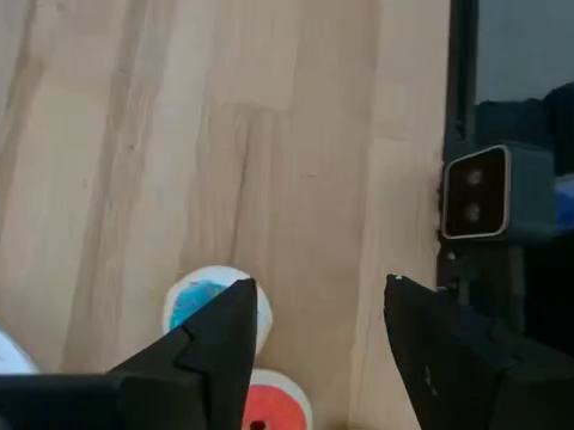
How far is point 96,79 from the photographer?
0.721 ft

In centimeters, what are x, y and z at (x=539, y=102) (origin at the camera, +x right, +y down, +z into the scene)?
(18.0, -8.1, 27.6)

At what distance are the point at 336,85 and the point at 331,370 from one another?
173 mm

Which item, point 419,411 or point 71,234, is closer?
point 419,411

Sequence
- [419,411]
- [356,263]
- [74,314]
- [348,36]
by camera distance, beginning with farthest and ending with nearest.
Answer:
1. [348,36]
2. [356,263]
3. [74,314]
4. [419,411]

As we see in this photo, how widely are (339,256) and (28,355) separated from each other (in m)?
0.169

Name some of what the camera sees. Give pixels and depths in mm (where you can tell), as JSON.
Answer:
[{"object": "small red donut", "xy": [278, 400], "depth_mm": 188}, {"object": "small blue donut", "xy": [195, 306]}]

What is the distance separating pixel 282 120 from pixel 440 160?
0.346 feet

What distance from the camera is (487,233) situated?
189 mm

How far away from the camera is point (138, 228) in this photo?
208 mm

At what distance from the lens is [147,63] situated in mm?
227

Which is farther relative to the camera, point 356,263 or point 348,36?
point 348,36

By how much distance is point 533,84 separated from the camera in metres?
0.278

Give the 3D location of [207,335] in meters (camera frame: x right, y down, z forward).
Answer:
(-0.014, 0.022, 0.070)

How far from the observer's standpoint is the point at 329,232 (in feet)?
0.749

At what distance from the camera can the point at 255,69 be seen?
9.41 inches

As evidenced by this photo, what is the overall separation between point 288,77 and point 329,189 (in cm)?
7.6

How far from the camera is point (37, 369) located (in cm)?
18.4
